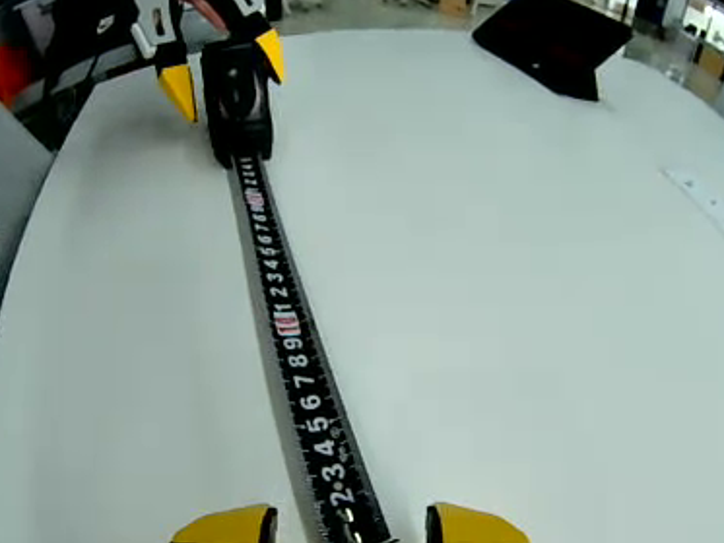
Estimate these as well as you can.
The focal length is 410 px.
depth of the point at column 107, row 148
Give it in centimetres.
32.1
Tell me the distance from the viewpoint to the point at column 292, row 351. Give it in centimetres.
17.1
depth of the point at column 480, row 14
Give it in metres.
3.547
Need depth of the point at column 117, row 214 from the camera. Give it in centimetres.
25.0
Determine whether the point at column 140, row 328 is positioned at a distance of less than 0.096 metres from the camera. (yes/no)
no
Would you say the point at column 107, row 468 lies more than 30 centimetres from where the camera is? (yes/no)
no
